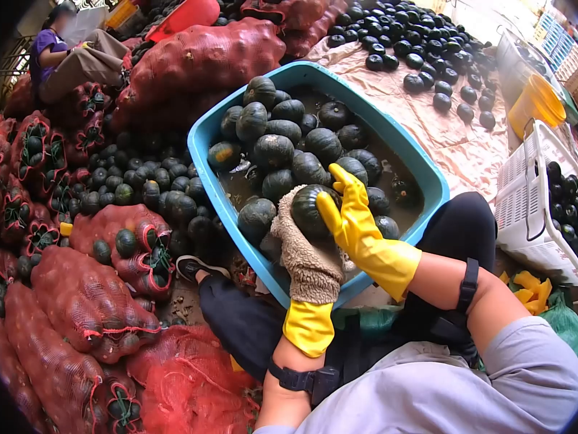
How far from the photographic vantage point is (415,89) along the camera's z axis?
0.778 m

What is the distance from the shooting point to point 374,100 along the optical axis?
32.20 inches

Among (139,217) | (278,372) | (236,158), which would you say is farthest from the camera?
(139,217)

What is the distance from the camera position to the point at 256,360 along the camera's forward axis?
322 mm

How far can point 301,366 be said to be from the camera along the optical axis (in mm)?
285

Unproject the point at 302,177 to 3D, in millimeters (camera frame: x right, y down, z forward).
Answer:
(29, -83, 465)

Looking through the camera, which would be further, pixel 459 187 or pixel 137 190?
pixel 137 190

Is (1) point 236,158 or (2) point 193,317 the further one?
(2) point 193,317

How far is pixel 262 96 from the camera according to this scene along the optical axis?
514mm

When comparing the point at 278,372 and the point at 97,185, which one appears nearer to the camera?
the point at 278,372

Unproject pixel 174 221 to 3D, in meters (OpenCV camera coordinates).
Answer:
(-0.420, 0.018, 0.741)

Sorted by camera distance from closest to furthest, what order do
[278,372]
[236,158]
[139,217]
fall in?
[278,372] < [236,158] < [139,217]

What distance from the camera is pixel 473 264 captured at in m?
0.243

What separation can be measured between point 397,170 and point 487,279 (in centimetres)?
38.9

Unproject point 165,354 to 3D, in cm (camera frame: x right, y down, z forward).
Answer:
(-44.1, 48.3, 58.4)

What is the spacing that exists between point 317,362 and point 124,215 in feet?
2.693

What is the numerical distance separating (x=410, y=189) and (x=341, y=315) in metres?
0.351

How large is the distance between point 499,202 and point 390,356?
772 millimetres

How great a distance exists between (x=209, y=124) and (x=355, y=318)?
643 mm

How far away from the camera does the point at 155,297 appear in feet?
2.189

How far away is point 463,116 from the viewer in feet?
2.309

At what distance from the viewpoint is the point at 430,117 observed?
75.4cm

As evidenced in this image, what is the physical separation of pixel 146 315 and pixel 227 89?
0.961 m
